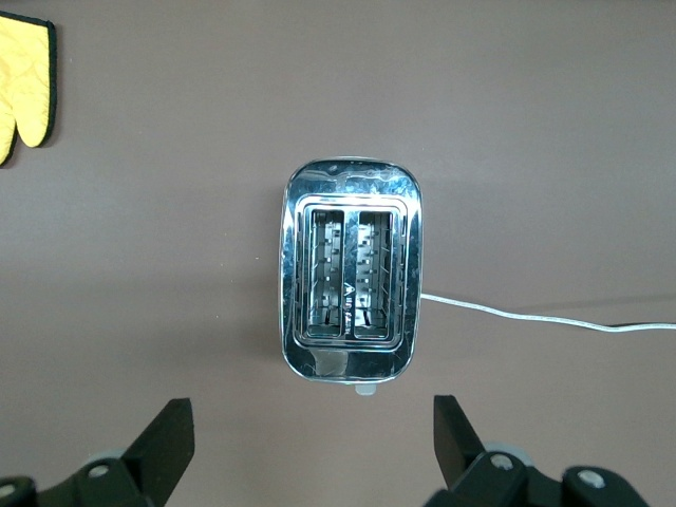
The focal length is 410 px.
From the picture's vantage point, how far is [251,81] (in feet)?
1.985

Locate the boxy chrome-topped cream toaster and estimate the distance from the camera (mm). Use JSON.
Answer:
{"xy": [350, 280], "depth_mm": 444}

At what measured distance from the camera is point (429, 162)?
24.03 inches

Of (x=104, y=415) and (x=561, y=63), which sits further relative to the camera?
(x=104, y=415)

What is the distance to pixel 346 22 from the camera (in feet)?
1.959

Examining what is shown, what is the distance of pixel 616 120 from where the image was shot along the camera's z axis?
23.73 inches

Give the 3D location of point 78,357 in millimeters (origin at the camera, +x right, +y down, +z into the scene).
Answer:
(-414, 162, 639)

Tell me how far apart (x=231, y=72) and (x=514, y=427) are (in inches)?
27.51

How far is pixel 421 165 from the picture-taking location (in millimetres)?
611

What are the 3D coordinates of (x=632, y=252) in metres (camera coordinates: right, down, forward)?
(0.444, -0.003, 0.617)

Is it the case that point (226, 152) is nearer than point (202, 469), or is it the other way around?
point (226, 152)

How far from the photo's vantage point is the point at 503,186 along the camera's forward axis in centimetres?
61.2

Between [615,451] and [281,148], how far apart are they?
70.6 centimetres

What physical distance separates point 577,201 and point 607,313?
0.180 metres

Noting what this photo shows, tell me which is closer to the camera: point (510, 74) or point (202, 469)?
point (510, 74)

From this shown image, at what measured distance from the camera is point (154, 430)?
0.408ft

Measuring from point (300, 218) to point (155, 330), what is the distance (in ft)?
1.144

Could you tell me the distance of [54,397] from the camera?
2.114ft
